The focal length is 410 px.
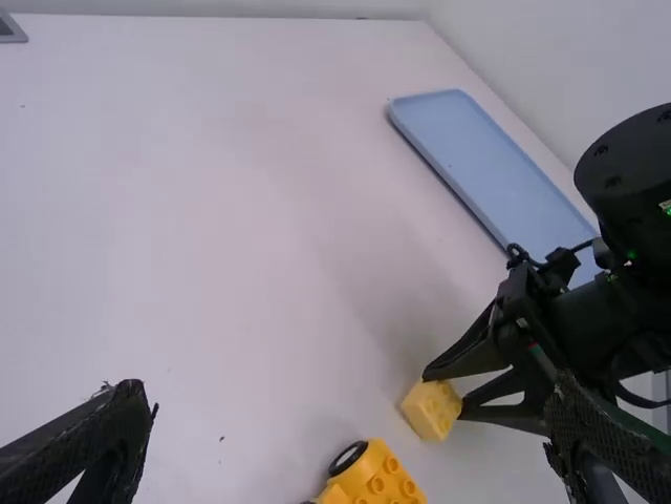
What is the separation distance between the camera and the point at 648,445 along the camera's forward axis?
0.065 meters

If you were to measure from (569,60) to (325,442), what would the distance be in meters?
0.774

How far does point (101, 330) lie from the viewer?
0.724ft

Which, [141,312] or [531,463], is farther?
[531,463]

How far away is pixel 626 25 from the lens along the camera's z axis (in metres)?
0.655

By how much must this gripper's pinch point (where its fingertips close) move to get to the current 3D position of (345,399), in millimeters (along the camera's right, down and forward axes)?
(0, 63, 182)

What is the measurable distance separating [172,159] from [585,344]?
11.96 inches

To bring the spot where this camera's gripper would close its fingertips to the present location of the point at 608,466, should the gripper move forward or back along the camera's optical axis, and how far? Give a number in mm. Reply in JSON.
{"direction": "back", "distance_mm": 21}

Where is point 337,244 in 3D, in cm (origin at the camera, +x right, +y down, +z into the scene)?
(-0.6, -1.0, 35.3)

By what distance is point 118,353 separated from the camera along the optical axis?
21.9 cm

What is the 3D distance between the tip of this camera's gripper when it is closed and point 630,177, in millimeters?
157

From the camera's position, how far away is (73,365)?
0.673 feet

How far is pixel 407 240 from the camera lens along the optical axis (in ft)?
1.343

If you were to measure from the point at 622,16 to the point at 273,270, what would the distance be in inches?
28.74

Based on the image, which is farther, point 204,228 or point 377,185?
point 377,185

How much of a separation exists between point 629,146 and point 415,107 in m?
0.433

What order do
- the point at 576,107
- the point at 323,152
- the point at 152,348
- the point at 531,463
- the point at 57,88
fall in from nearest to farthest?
the point at 152,348 → the point at 57,88 → the point at 531,463 → the point at 323,152 → the point at 576,107

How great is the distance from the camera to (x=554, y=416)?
0.092 m

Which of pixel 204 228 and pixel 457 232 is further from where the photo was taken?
pixel 457 232

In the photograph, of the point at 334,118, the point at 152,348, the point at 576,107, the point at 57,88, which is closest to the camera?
the point at 152,348

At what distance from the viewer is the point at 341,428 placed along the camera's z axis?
26.4cm

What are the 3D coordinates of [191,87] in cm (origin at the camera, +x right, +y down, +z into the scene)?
(-13.7, -15.1, 36.5)

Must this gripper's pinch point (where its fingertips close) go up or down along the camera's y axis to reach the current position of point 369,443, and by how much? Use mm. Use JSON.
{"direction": "down", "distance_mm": 76}

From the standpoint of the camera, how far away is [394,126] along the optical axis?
20.74 inches

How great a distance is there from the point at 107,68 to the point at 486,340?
0.352 meters

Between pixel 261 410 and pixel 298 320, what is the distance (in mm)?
68

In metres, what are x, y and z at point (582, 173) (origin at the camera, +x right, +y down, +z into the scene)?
(0.112, -0.039, 0.192)
